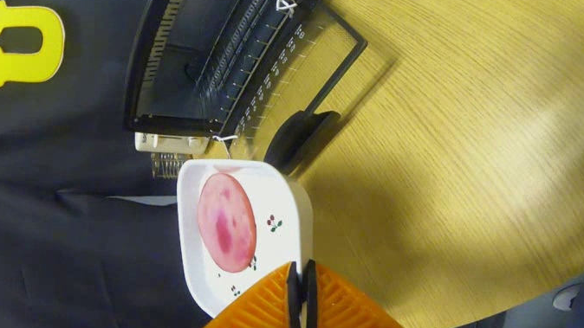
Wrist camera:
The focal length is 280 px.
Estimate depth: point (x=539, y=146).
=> 127 millimeters.
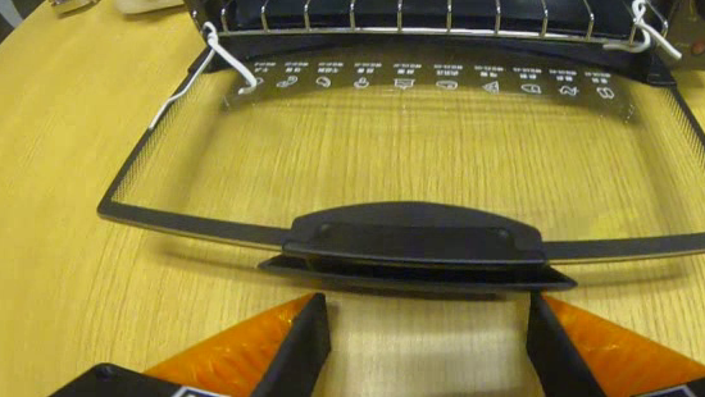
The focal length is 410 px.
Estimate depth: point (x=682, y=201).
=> 139 millimeters.
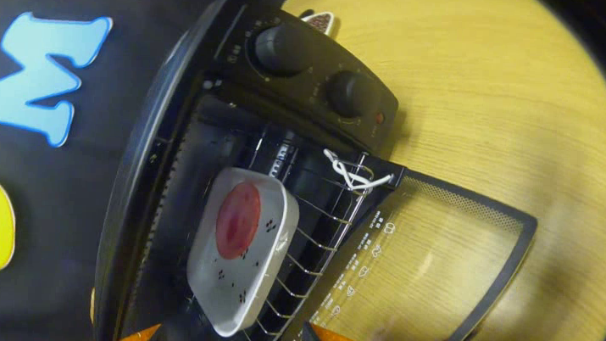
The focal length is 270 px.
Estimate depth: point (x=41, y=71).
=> 351 millimeters.
